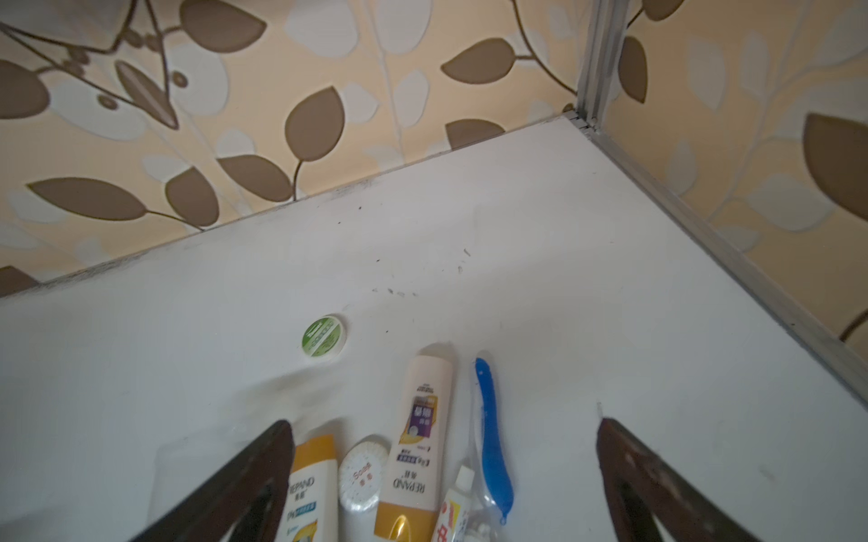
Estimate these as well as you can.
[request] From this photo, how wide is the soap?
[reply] about 3.6 cm
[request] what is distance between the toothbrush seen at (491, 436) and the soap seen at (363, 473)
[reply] about 10.9 cm
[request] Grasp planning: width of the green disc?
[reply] about 5.1 cm
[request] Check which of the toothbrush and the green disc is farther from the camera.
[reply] the green disc
